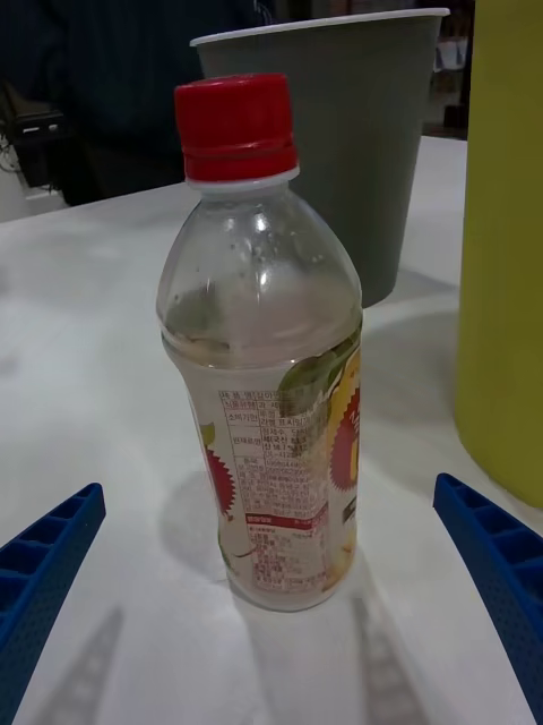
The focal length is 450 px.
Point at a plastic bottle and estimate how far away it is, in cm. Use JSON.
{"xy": [265, 361], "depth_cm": 12.8}
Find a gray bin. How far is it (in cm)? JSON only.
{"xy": [338, 146], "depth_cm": 34.3}
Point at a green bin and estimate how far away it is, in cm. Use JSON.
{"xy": [503, 248], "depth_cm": 19.7}
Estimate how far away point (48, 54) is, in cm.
89.2
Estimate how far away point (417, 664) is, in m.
0.186
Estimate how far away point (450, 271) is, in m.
0.489
